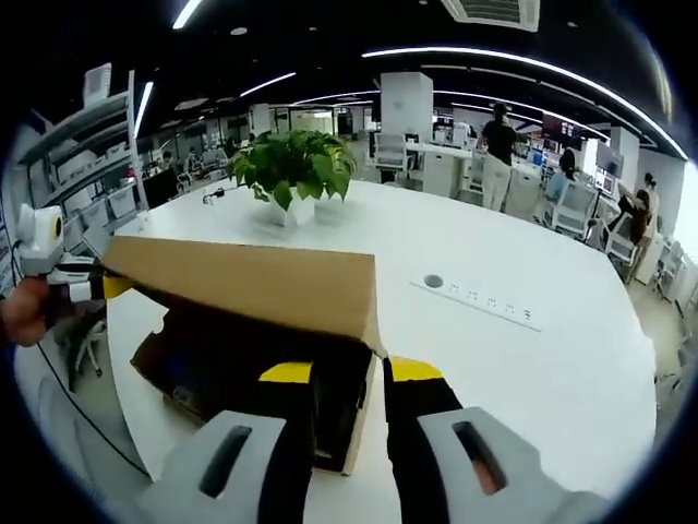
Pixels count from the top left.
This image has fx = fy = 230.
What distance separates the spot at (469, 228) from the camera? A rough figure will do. 0.7 m
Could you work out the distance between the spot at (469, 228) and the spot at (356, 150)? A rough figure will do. 5.0 m
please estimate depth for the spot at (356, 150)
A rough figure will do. 5.0 m
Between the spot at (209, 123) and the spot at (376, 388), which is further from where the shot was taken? the spot at (209, 123)
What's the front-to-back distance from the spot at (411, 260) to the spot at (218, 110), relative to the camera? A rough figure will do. 4.0 m
